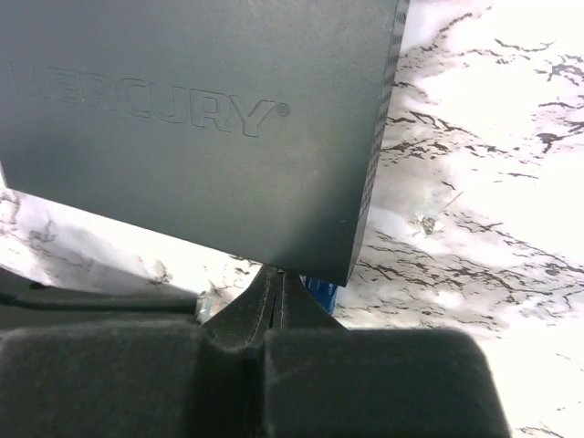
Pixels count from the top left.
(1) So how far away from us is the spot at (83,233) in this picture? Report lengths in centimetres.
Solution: Looks like 19.6 cm.
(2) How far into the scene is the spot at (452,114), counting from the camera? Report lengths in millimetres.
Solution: The camera is 108 mm from the spot at (452,114).
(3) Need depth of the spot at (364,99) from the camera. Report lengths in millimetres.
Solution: The depth is 91 mm.
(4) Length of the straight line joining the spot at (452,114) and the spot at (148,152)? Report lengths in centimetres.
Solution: Around 9.9 cm, point to point.
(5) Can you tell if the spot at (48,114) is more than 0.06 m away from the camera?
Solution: Yes
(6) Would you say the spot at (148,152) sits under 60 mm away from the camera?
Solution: No
